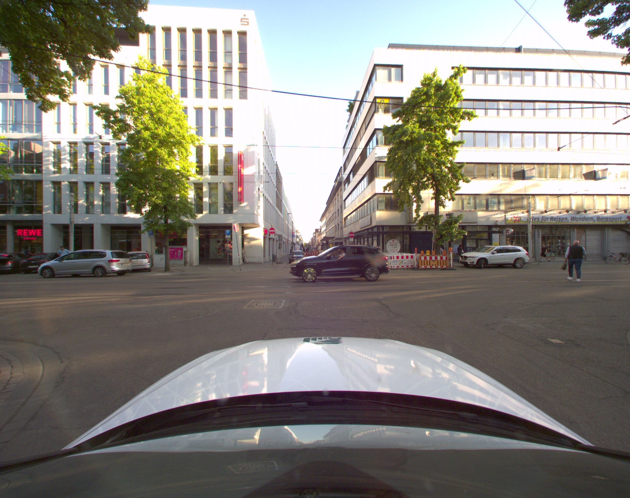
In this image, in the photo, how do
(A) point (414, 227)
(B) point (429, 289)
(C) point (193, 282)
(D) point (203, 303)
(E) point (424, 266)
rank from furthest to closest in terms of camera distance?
(A) point (414, 227) → (E) point (424, 266) → (C) point (193, 282) → (B) point (429, 289) → (D) point (203, 303)

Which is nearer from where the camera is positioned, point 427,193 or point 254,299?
point 254,299

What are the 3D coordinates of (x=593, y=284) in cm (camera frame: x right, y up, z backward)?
(1079, -145, -927)

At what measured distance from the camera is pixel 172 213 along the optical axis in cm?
1695

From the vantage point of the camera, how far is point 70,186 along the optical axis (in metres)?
20.9

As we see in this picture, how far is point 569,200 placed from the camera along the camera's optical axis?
24.4m

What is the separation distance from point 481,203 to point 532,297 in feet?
66.4

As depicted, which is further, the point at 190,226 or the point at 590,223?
the point at 590,223

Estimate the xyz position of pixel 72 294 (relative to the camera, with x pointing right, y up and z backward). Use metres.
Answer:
(-8.81, -1.64, -8.40)

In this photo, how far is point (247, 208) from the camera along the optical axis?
21.4 metres

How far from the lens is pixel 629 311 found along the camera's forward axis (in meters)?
5.51

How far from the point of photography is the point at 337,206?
164 ft

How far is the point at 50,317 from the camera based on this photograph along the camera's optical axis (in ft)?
18.3

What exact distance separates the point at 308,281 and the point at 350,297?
379 cm

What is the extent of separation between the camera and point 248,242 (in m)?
24.9

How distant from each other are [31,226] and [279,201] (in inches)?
1172

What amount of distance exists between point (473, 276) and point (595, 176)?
24382 millimetres

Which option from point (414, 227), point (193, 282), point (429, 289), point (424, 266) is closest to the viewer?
point (429, 289)

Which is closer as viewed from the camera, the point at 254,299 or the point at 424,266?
the point at 254,299

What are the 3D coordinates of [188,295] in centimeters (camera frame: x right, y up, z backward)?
(-440, -158, -792)

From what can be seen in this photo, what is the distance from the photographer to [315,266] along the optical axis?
35.7ft

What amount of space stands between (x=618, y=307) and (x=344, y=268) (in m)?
8.07

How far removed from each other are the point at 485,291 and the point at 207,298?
9.35 meters
